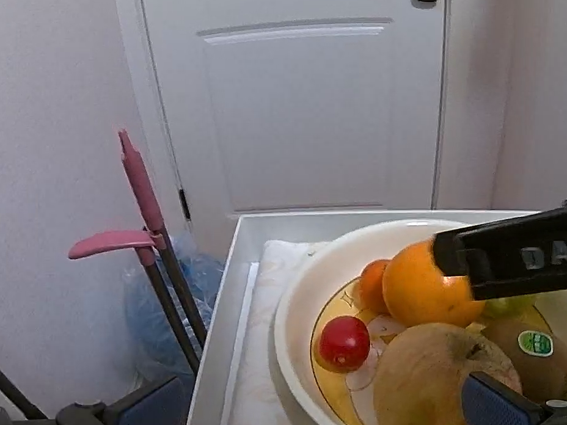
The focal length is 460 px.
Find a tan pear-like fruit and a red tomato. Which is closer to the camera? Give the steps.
Tan pear-like fruit: pixel (426, 389), depth ≈ 18.7 cm
Red tomato: pixel (344, 343), depth ≈ 25.7 cm
Comparison: 18.7 < 25.7
Answer: tan pear-like fruit
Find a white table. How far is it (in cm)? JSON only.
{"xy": [231, 340], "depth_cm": 27.1}
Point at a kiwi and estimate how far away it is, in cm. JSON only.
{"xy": [536, 355], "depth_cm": 22.4}
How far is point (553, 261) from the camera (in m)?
0.108
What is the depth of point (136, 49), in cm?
100.8
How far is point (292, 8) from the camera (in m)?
0.968
